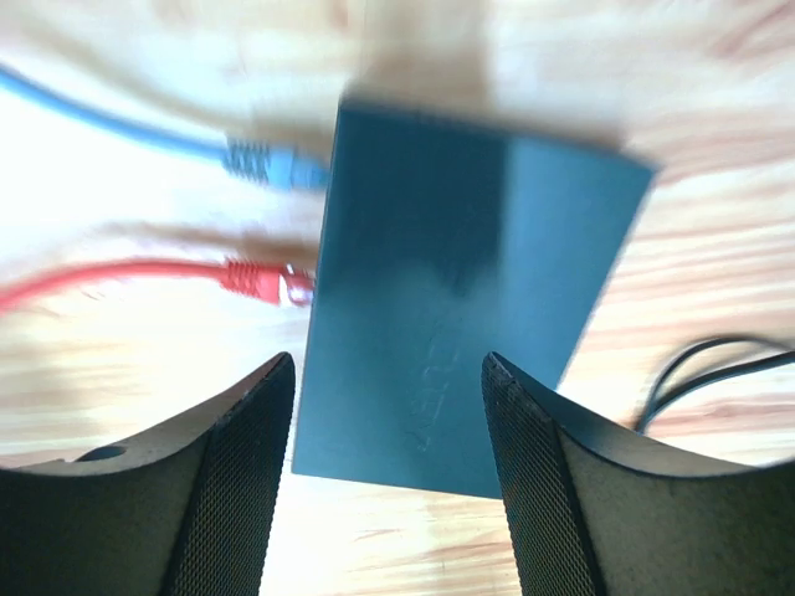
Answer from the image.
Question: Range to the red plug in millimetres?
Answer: about 174 millimetres

